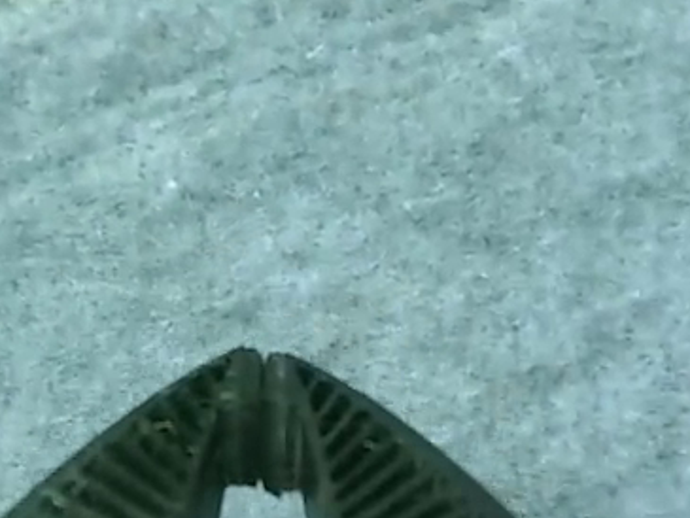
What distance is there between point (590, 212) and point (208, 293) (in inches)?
2.97

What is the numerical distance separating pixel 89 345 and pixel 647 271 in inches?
4.34

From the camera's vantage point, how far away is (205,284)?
6.66 inches

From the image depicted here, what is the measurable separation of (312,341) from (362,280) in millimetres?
16

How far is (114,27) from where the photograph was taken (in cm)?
16.3

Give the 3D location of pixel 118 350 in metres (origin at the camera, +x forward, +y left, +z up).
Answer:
(0.173, 0.046, -0.018)

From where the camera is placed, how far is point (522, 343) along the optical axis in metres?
0.17

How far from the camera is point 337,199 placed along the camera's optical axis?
0.540ft

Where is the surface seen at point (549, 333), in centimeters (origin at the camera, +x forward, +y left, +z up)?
(16.6, -3.9, -1.4)

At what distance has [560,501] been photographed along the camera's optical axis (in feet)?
0.56

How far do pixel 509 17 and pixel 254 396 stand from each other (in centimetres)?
8.8

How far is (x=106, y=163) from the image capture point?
16.7 centimetres

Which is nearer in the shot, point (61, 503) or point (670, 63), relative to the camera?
point (61, 503)

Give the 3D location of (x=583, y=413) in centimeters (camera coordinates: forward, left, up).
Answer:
(16.8, -4.6, -3.0)

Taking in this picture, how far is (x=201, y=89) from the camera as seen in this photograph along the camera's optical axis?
0.16m

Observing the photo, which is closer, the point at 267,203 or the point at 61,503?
the point at 61,503

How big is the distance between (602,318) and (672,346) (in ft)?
0.05

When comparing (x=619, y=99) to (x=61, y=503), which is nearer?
(x=61, y=503)

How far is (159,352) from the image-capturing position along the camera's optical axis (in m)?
0.17

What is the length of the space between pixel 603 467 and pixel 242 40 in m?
0.11

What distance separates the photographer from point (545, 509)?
17.1 centimetres
